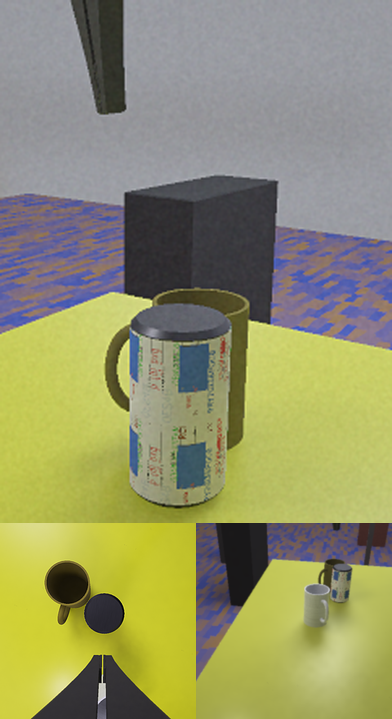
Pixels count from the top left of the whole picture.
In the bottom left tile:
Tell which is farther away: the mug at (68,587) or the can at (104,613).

mug

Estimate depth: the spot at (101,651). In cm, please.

41.4

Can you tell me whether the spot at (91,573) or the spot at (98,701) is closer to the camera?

spot at (98,701)

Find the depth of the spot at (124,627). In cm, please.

41.4

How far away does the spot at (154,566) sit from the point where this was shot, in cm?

41.2

